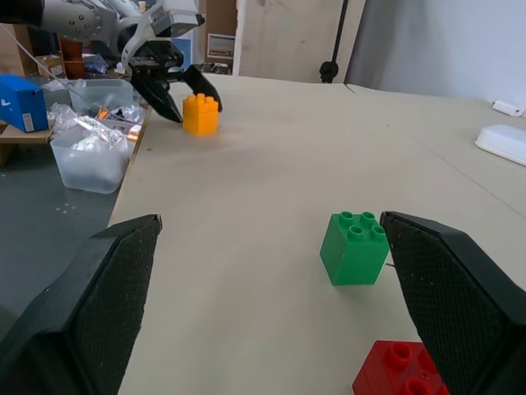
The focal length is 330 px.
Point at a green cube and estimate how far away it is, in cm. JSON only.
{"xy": [354, 246], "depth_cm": 20.6}
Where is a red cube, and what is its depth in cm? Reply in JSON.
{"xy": [402, 370], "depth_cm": 13.4}
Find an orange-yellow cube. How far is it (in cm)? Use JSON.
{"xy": [201, 113], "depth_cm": 40.1}
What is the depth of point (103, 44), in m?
0.43
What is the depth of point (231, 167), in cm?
35.3
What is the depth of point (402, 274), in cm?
9.1
